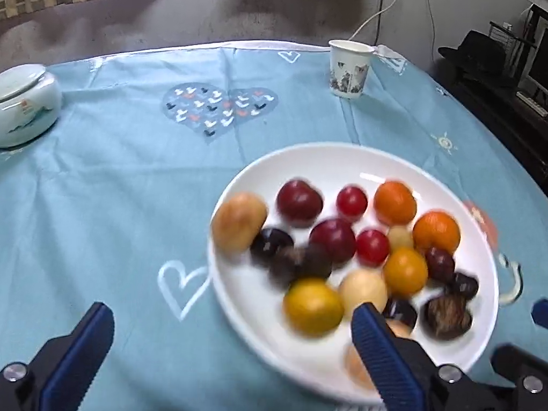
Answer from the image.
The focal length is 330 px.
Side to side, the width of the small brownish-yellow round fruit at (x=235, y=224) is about 0.031m.
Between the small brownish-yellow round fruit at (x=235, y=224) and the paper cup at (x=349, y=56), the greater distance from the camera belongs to the paper cup.
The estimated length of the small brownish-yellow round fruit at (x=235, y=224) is 0.045m.
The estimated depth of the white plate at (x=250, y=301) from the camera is 0.232m.
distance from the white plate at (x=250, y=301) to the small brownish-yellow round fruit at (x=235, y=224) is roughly 0.060m
